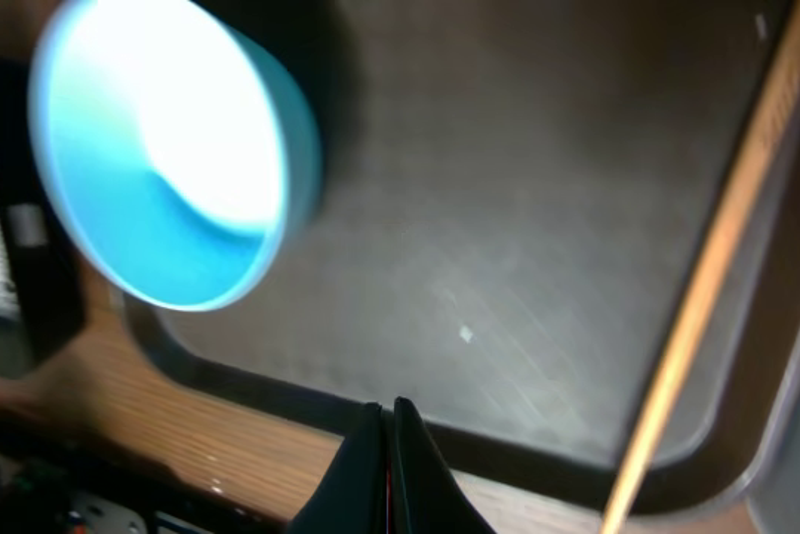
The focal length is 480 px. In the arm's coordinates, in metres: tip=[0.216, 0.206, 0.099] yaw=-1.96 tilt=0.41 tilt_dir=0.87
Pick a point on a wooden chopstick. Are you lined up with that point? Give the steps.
Wooden chopstick: pixel (657, 410)
Spot straight below the gripper: (483, 276)
Offset right in the image ≈ 0.068 m
Offset up in the image ≈ -0.041 m
Image right, in the arm's axes = (cos(yaw), sin(yaw)) = (cos(-1.96), sin(-1.96)) = (-0.379, -0.925)
Image up, in the arm's axes = (-sin(yaw), cos(yaw)) = (0.925, -0.379)
Move = offset right × image right + offset up × image up = 0.068 × (-0.379, -0.925) + (-0.041) × (0.925, -0.379) = (-0.064, -0.047) m
Goal = tip + move = (0.216, 0.206) + (-0.064, -0.047) = (0.152, 0.159) m
Length of the move = √((-0.064)² + (-0.047)²) = 0.079 m
Lined up (within 0.02 m)? 0.079 ≥ 0.02, so no
